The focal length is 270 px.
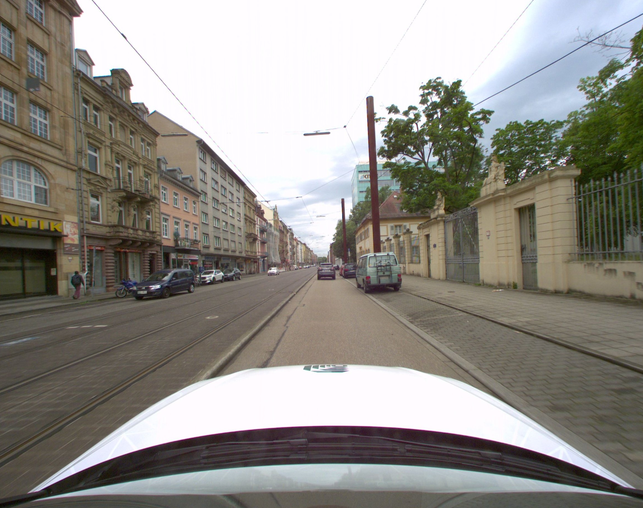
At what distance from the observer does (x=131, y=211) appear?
22610 mm

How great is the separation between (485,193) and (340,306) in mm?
8269

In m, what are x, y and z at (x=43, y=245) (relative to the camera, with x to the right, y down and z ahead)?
(-16.60, -0.49, 16.06)

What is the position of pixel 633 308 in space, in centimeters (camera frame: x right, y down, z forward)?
(697, 121, 596)

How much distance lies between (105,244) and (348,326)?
858 inches

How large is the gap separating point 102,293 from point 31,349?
717 inches

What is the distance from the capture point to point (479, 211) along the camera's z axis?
41.2ft

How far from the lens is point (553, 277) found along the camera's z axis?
8.75 m

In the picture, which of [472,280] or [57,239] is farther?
[57,239]

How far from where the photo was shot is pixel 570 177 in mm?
8542

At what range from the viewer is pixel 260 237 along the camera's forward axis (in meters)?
70.5

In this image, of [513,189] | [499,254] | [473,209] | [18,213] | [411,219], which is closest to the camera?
[513,189]

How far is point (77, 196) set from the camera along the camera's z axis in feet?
59.7

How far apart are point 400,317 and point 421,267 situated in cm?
1404

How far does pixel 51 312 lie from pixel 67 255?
7149 millimetres

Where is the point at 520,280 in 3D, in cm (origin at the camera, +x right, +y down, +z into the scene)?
(772, 101, 1040)

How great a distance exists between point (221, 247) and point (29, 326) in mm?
35221

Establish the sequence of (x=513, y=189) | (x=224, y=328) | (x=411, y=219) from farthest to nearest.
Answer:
1. (x=411, y=219)
2. (x=513, y=189)
3. (x=224, y=328)

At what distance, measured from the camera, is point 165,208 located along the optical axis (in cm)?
2833

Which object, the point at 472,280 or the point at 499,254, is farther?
the point at 472,280

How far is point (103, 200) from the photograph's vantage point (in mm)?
20324

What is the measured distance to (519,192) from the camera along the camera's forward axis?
33.3 ft

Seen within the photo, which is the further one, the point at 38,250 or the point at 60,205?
the point at 60,205
